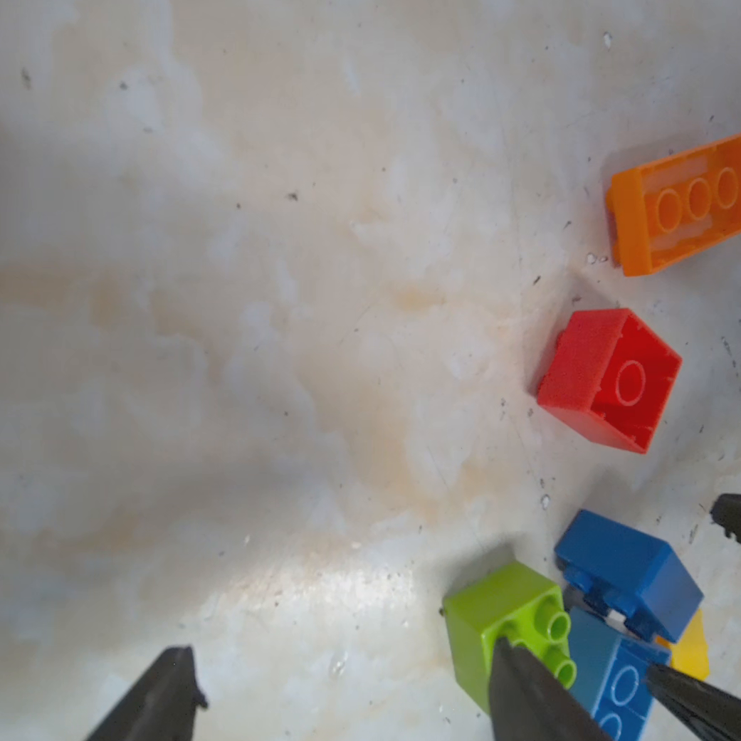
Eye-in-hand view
<question>Report fingertip-to-orange top brick @ (x=683, y=201) range. Use mm.</question>
<answer>171mm</answer>
<question>In the direction the gripper is pointing, how far off is the lime square plastic brick @ (x=508, y=604) in mm?</question>
<answer>39mm</answer>
<question>Would the gripper have to move left or right to meet the blue brick @ (x=622, y=566)?</question>
<answer>Right</answer>
<question>Is the tool tip left of the lime square plastic brick @ (x=508, y=604)?</question>
<answer>Yes</answer>
<question>How far past the fingertips, in the pointing direction, is the blue brick @ (x=622, y=566) in mm?</question>
<answer>50mm</answer>
